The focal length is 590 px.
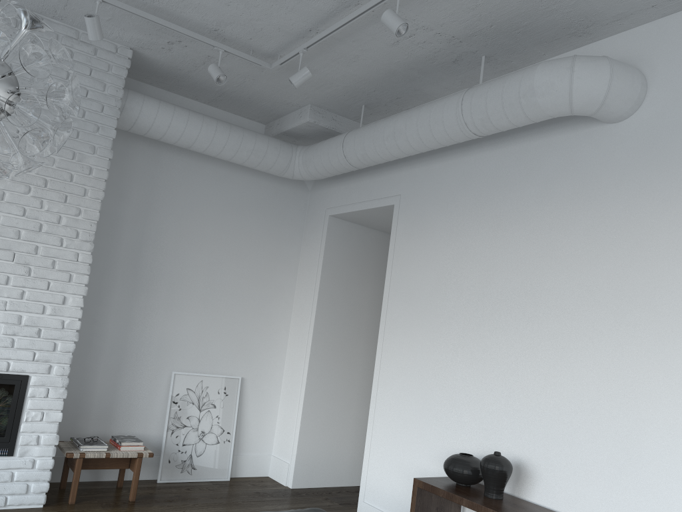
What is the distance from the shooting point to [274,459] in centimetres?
542

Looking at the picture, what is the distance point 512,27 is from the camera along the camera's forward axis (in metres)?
3.39

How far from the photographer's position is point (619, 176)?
314 centimetres

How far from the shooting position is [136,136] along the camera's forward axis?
4.89m

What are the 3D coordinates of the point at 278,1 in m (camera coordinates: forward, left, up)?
(3.43, 0.36, 1.48)

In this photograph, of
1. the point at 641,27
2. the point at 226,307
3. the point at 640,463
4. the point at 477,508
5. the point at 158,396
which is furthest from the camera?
the point at 226,307

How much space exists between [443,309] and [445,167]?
1034 millimetres

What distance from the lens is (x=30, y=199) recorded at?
389 cm

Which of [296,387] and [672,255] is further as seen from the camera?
[296,387]

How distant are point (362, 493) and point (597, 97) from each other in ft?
10.2

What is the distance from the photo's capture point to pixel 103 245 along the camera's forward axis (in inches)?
185

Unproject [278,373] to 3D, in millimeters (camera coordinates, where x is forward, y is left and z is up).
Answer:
(5556, 592, -1100)

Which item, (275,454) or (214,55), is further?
(275,454)

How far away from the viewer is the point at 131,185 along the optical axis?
4.85m

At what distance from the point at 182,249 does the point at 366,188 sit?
5.46 ft

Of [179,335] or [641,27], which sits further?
[179,335]

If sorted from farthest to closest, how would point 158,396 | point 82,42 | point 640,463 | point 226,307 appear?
1. point 226,307
2. point 158,396
3. point 82,42
4. point 640,463

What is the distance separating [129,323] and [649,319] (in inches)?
148

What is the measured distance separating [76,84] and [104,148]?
248 centimetres

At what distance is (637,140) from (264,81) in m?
2.72

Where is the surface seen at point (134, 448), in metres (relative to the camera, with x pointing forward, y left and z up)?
(4.33, 1.52, -1.41)

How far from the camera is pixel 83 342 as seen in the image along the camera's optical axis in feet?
15.1

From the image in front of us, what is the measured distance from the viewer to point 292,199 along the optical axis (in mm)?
5717
